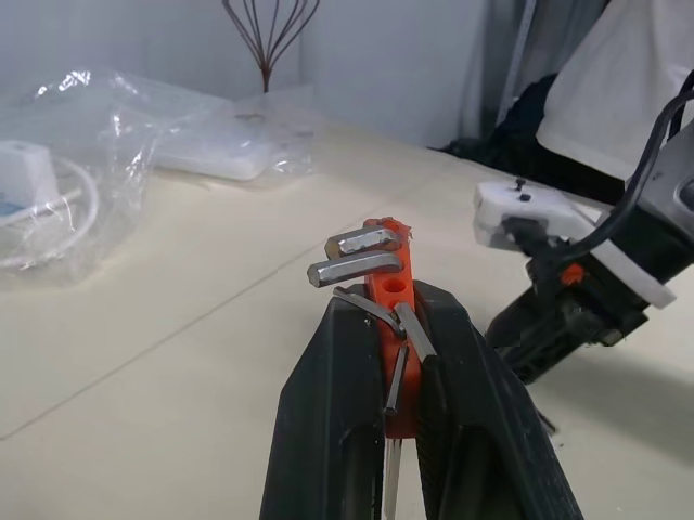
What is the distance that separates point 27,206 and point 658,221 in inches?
16.56

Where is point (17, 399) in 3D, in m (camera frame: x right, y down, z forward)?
(-0.176, 0.074, 0.224)

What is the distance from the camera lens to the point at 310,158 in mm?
550

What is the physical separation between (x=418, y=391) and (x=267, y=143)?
19.61 inches

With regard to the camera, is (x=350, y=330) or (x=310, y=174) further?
(x=310, y=174)

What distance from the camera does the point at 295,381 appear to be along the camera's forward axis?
6.6cm

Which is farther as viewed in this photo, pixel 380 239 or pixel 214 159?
pixel 214 159

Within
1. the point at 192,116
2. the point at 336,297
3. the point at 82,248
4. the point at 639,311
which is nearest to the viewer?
the point at 336,297

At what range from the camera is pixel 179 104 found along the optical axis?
45.1cm

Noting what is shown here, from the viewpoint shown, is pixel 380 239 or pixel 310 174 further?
pixel 310 174

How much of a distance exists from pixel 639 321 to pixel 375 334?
8.17 inches

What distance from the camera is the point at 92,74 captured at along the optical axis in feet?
1.406

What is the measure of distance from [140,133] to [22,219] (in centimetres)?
14.7

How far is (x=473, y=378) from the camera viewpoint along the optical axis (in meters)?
0.063

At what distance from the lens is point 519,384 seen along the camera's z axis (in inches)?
2.54

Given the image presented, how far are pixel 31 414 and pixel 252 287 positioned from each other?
0.516 ft

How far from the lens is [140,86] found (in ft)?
1.436

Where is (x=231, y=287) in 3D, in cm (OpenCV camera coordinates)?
(-9.0, 2.0, 33.0)

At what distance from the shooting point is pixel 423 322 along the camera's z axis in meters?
0.077

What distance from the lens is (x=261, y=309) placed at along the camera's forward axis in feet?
1.029

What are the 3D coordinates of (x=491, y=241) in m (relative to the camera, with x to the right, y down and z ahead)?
(0.076, -0.011, 0.227)

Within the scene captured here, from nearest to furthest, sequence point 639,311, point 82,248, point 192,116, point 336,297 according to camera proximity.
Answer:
point 336,297 → point 639,311 → point 82,248 → point 192,116
